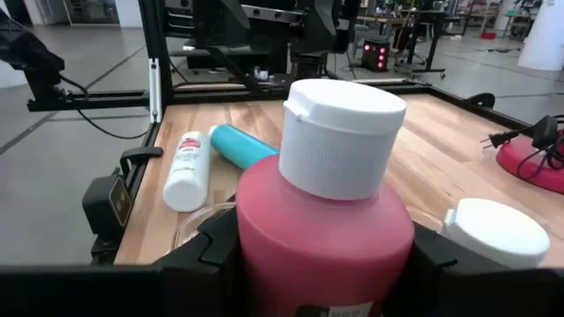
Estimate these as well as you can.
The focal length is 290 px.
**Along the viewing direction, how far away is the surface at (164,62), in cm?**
64.0 cm

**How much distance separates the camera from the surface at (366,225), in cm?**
6.3 cm

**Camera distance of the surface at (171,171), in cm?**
34.4 cm

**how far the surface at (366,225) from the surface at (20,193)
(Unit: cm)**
231.8 cm

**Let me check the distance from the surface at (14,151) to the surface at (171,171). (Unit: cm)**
266.0 cm

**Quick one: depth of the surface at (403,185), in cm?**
41.2 cm

